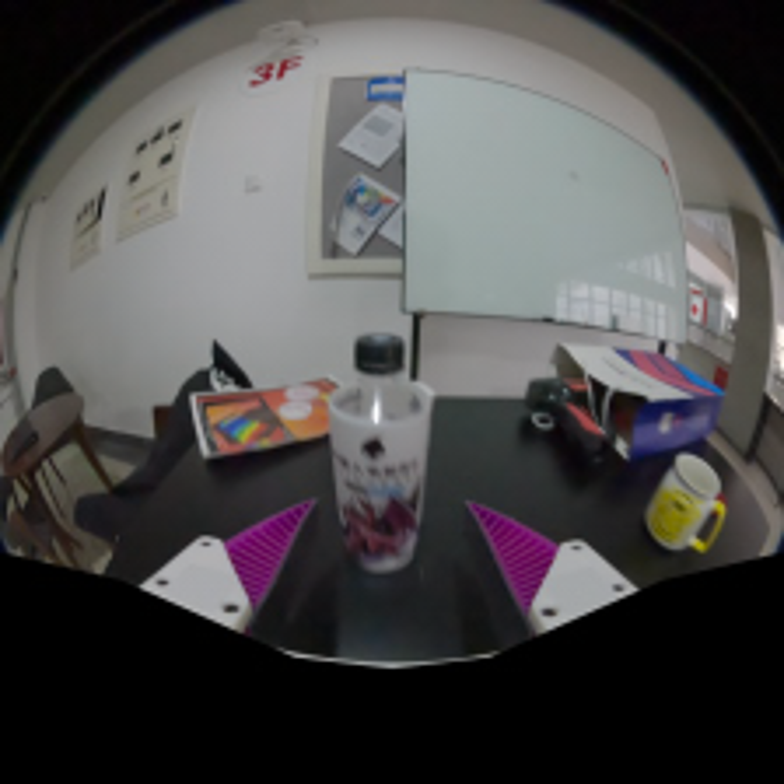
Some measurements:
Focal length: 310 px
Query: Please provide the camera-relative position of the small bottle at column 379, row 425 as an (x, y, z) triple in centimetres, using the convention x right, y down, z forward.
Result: (-0.7, 1.9, 17.1)
